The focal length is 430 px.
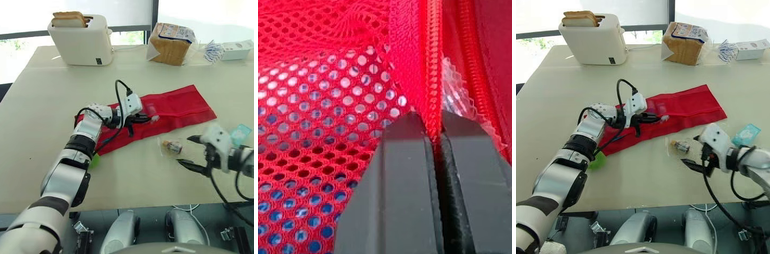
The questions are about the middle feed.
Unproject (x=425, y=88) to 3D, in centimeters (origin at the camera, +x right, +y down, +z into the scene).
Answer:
(0.9, -0.9, 9.9)

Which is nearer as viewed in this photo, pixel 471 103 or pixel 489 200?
pixel 489 200

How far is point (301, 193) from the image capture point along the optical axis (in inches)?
4.17

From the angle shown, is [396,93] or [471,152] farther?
[396,93]

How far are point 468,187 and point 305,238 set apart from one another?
4.6 cm

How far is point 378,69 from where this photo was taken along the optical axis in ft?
0.401

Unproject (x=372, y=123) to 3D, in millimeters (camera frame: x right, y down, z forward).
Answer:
(-3, -1, 113)

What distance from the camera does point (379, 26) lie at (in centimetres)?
12.9

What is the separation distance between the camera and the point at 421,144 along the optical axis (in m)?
0.075

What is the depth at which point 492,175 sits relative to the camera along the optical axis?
6.8 cm

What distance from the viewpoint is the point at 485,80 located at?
0.126 metres

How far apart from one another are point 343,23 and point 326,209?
6.6 cm

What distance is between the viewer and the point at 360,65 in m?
0.124

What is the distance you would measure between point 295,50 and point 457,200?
0.290 ft

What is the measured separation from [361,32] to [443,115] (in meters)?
0.057

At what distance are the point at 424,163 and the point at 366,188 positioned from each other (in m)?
0.010

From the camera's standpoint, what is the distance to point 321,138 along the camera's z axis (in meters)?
0.116

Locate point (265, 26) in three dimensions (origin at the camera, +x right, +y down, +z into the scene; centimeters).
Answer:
(-4.3, -3.6, 15.1)

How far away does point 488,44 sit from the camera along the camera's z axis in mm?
132

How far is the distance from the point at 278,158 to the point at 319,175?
1.5cm
